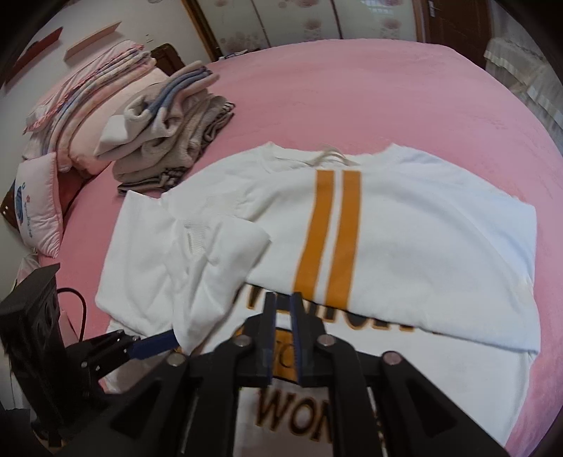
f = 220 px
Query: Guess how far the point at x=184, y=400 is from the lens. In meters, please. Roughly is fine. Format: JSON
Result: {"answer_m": 0.05}
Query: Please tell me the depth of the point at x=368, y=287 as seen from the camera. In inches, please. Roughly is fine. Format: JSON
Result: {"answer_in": 6}
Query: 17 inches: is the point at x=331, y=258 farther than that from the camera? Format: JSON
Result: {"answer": false}
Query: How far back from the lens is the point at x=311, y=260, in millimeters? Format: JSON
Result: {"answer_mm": 187}
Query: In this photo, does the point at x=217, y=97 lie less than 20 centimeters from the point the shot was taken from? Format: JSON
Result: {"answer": false}
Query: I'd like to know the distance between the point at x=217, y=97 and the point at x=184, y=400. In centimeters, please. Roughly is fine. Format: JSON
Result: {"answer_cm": 50}
